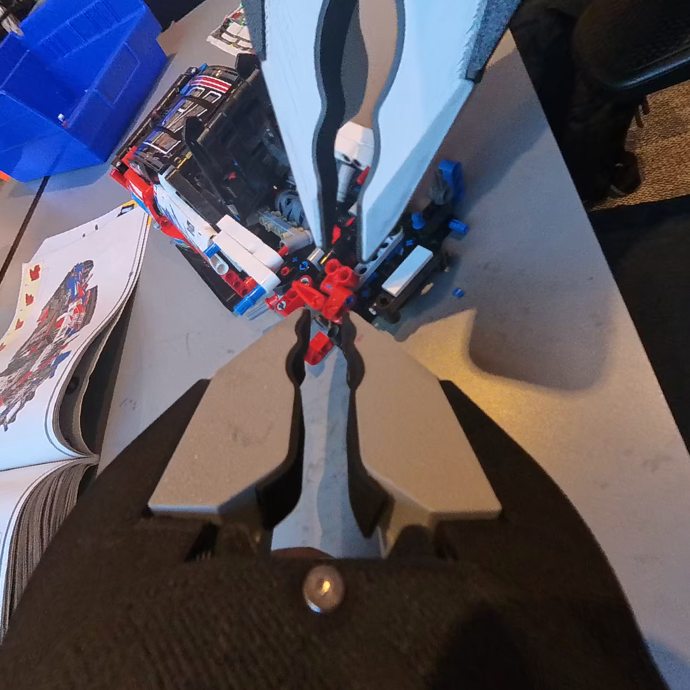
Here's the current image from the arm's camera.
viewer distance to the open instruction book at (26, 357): 271 mm
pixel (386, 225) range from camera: 129 mm
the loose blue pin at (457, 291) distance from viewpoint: 164 mm
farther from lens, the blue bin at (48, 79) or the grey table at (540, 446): The blue bin
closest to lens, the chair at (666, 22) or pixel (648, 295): The chair at (666, 22)
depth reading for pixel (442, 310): 166 mm
